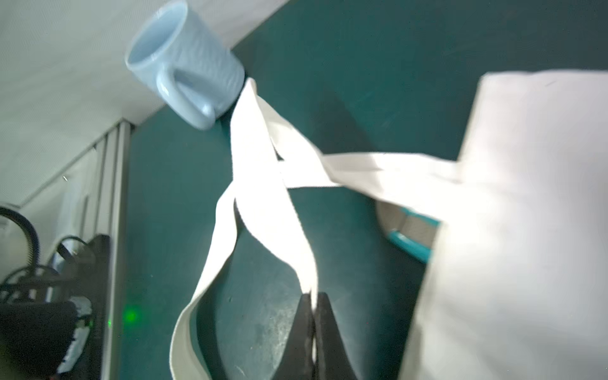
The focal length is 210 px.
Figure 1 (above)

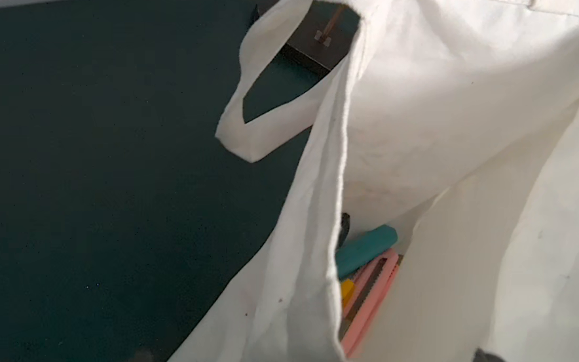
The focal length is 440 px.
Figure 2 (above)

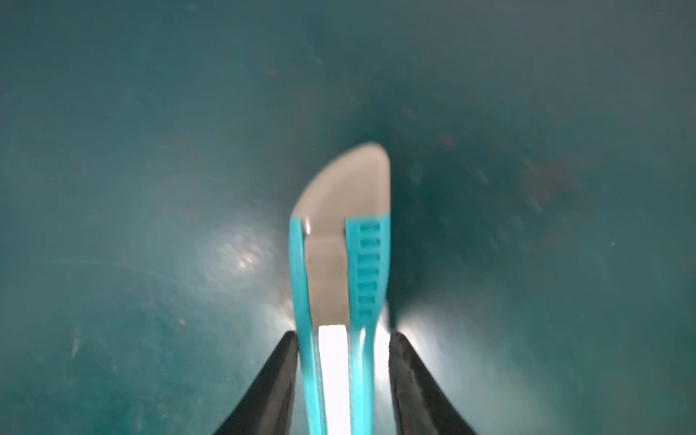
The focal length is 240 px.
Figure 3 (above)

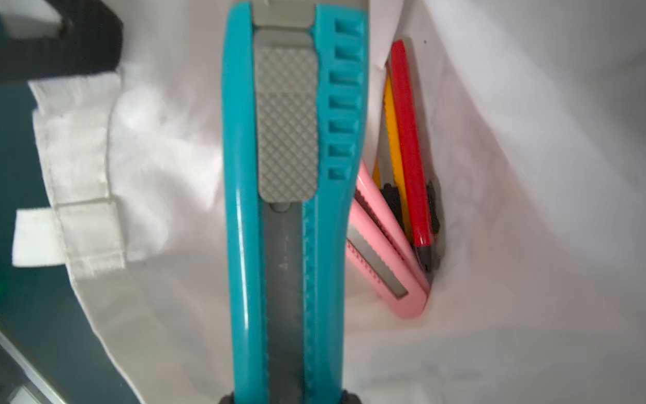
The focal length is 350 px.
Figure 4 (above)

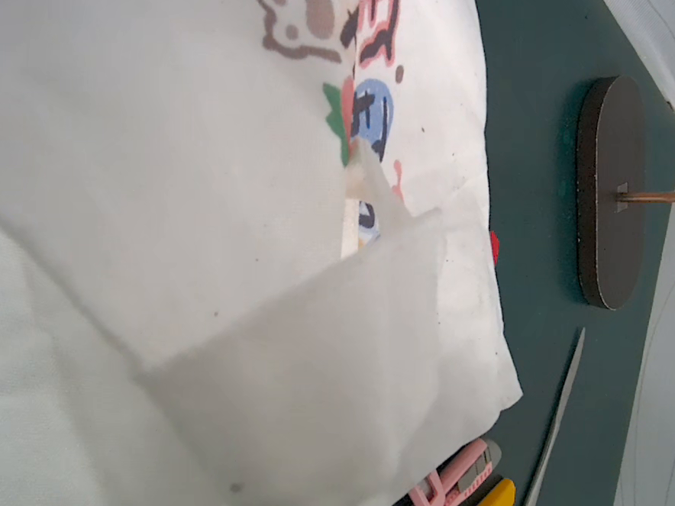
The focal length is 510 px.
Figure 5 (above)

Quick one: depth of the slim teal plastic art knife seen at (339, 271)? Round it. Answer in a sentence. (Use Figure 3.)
That's 8 centimetres.
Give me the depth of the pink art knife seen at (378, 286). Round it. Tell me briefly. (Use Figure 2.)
Around 36 centimetres.
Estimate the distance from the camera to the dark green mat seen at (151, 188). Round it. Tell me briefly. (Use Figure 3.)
Close to 9 centimetres.
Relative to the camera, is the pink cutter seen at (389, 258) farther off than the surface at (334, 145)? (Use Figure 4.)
yes
